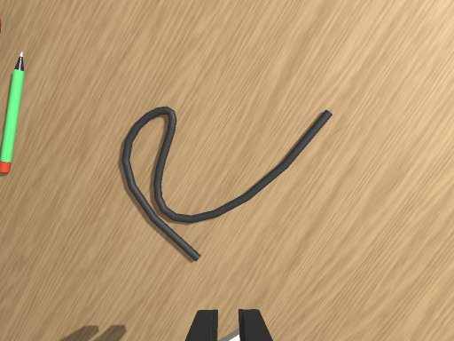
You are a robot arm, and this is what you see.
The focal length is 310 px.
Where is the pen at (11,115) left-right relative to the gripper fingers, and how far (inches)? Around 6.4 inches to the left.
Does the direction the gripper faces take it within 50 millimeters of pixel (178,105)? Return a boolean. False
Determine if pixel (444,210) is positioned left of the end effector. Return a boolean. False
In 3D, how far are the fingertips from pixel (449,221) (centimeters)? Something like 16.9 centimeters.
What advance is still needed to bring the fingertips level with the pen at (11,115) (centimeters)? 12.4 centimeters from the fingertips.
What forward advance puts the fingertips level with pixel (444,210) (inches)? 3.2 inches forward.
